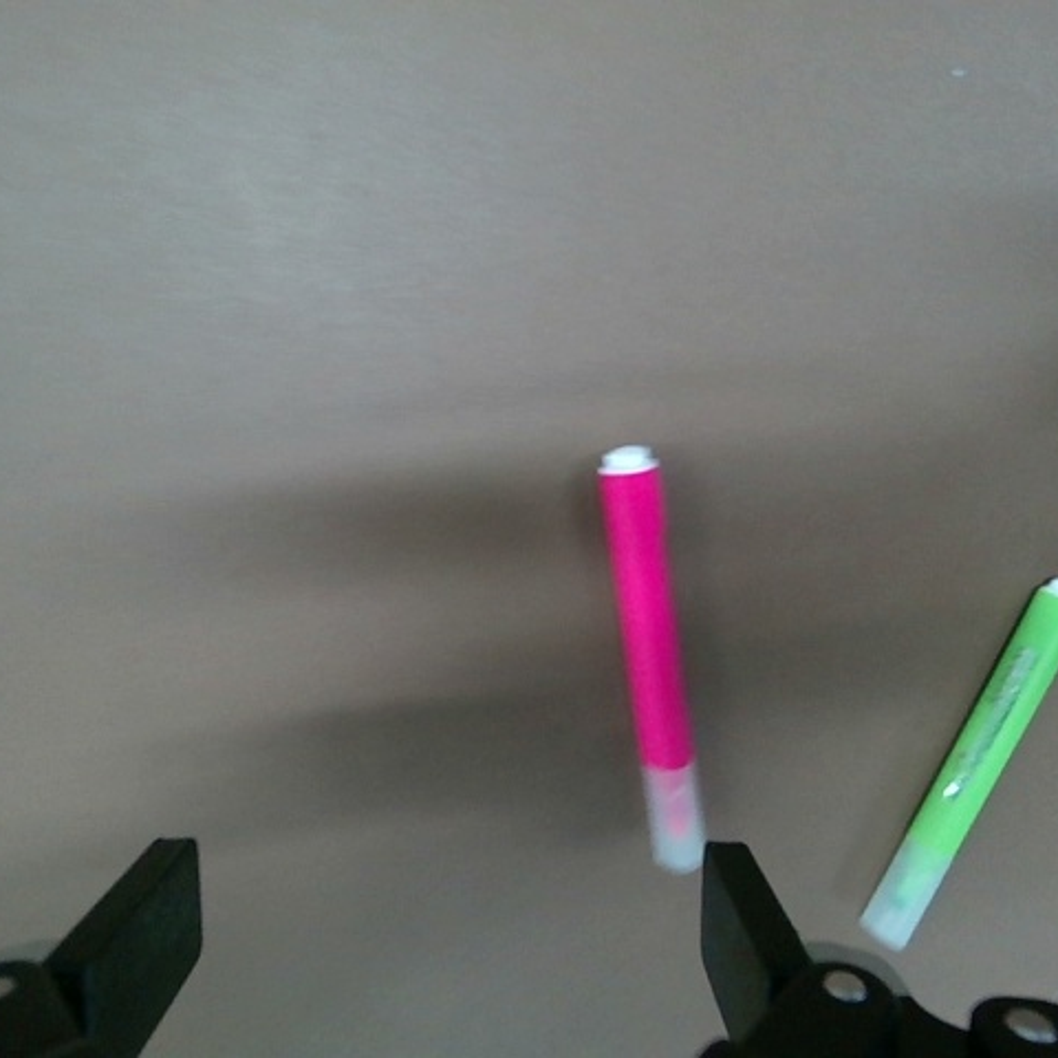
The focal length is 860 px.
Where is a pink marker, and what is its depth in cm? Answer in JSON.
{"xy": [646, 653], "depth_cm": 24.8}
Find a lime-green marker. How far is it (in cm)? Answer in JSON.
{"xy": [986, 748], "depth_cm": 27.0}
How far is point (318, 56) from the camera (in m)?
0.213
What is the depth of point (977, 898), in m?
0.294
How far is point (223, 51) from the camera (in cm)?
21.0
